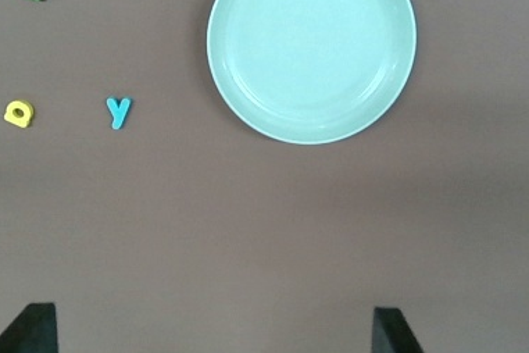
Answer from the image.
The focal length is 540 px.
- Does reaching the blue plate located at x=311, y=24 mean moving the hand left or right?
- right
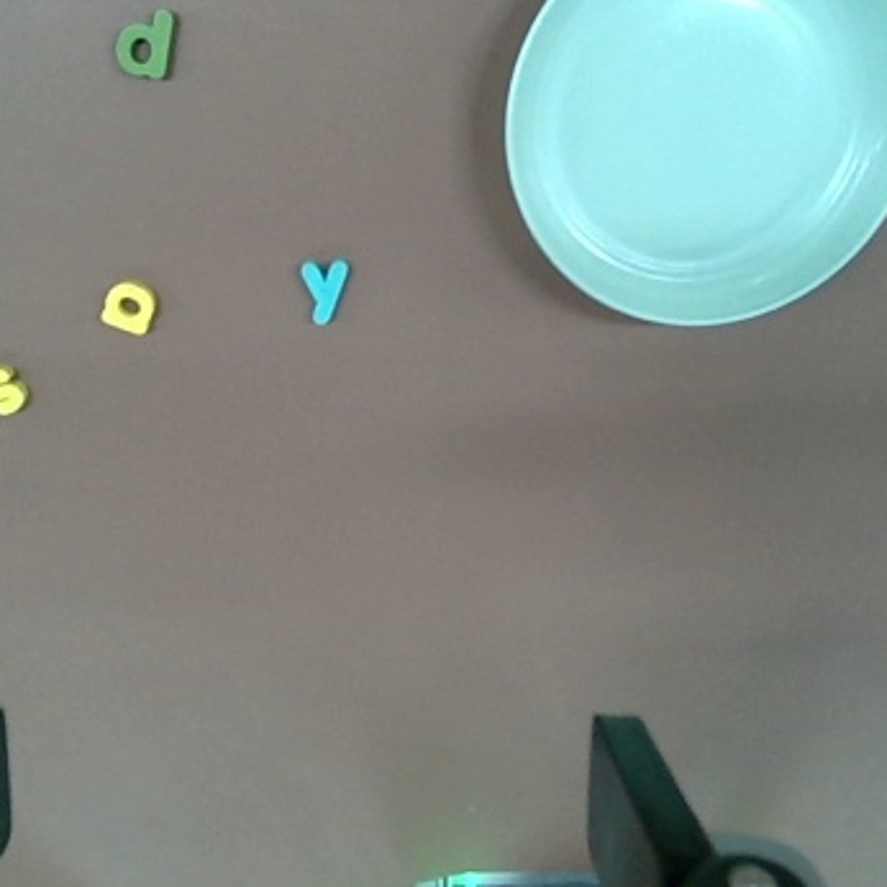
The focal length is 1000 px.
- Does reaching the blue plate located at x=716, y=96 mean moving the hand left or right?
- right
